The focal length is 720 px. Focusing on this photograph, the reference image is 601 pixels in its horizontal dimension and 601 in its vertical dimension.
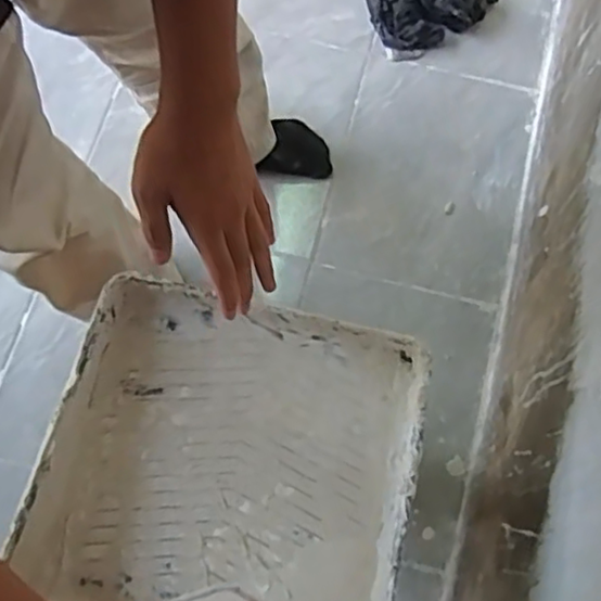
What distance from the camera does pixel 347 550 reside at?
22.07 inches

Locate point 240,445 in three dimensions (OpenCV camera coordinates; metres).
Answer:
(-0.048, 0.117, 0.586)

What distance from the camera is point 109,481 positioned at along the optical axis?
0.575 meters

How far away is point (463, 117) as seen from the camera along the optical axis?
119.2cm

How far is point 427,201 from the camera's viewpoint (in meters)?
1.152

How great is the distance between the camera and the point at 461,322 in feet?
3.549

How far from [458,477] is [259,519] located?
1.701 ft

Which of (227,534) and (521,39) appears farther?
(521,39)

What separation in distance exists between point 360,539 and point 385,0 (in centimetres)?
98.6

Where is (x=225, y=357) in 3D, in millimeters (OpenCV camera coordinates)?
(-62, 47, 603)

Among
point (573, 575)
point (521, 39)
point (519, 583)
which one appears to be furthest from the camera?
point (521, 39)

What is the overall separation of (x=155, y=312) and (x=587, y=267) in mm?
403

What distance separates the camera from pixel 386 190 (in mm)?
1164

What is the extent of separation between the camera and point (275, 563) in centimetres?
56.0

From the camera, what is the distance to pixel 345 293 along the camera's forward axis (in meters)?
1.107

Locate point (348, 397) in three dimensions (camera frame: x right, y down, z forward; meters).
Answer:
(0.042, 0.082, 0.604)

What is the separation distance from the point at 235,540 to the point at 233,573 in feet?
0.078

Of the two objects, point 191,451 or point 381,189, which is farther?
point 381,189

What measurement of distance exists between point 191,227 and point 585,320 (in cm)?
37.0

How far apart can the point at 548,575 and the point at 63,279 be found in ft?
1.995

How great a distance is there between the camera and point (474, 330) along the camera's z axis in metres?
1.077

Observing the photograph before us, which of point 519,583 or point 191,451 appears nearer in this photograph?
point 191,451

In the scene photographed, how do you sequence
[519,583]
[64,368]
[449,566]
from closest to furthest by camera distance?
[519,583]
[449,566]
[64,368]
